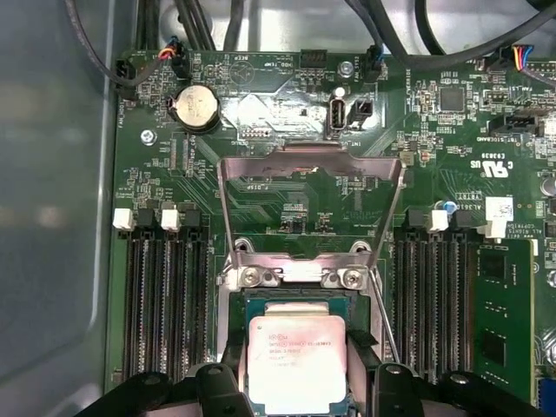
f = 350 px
**Tell me how far it is between the green motherboard @ (435, 130) and the surface at (112, 137).
1. 7.9cm 2. 15.5cm 3. 30.7cm 4. 60.6cm**
2. 15.5cm

**I want to know how far the surface at (397, 134) is from the surface at (266, 192).
1. 1.5cm 2. 6.9cm 3. 0.7cm 4. 3.2cm**
2. 6.9cm

**How far does the camera sit from the green motherboard @ (435, 130)?
1. 10.2cm 2. 16.5cm**
2. 16.5cm

**Determine the distance from the surface at (400, 72) to the surface at (268, 256).
1. 5.0cm 2. 10.9cm**
2. 10.9cm

**What's the z-distance of the surface at (112, 137) from the camera?
1. 16.4cm 2. 11.1cm**
1. 16.4cm

**what depth is the surface at (266, 192) at
1. 35.3cm 2. 16.4cm**
2. 16.4cm

**If I'm looking through this camera, how far away is the surface at (397, 134)?
1. 16.5cm 2. 7.6cm**
1. 16.5cm

**How far is the surface at (268, 256) from where the picture was taken?
1. 5.7cm 2. 3.4cm 3. 15.9cm 4. 9.5cm**
3. 15.9cm

